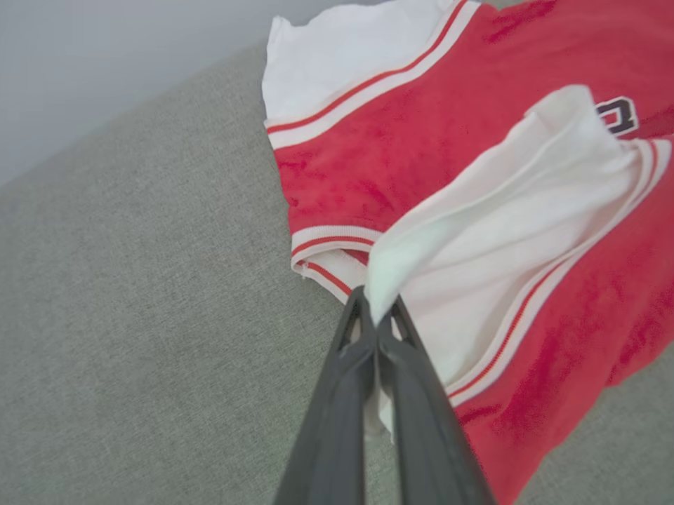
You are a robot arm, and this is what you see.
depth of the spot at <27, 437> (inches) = 9.5
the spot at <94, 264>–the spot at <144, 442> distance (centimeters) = 12.8
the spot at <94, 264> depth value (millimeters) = 263
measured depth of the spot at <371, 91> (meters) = 0.228
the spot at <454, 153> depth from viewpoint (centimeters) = 20.4
